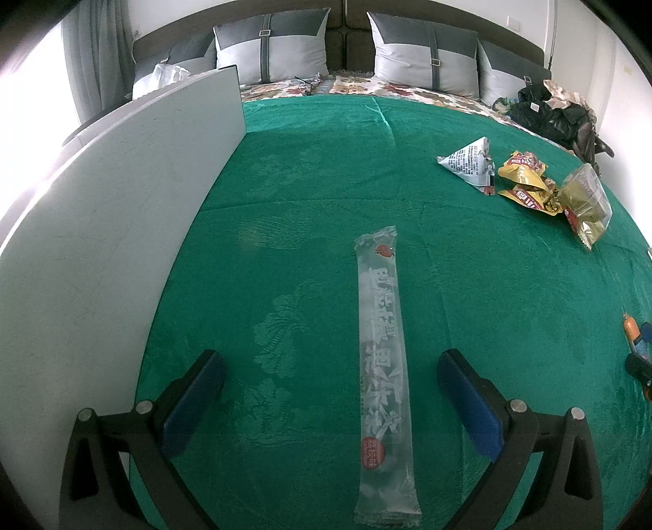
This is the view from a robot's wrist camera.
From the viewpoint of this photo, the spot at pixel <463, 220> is 6.7 inches away.
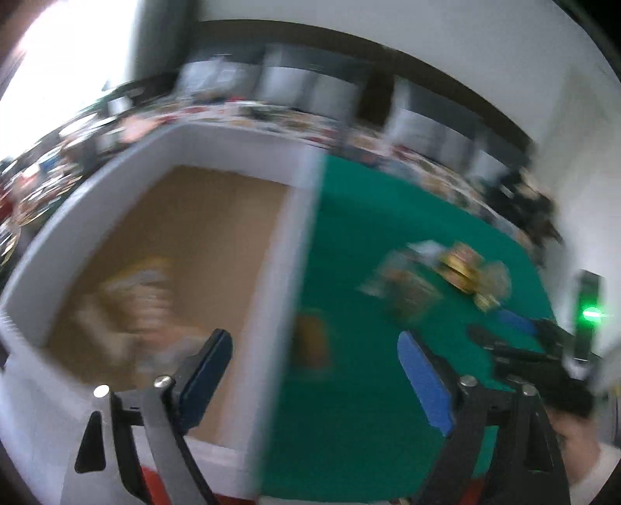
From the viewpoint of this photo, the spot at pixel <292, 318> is 11.2 inches away.
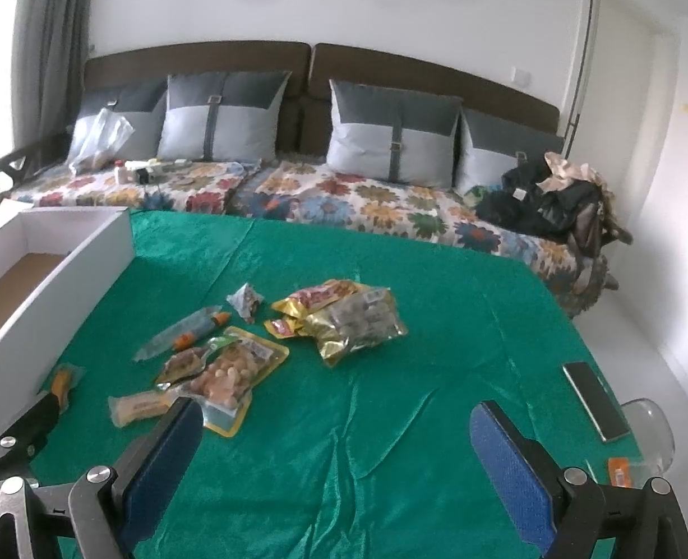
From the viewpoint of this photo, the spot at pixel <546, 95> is 56.1 inches away.
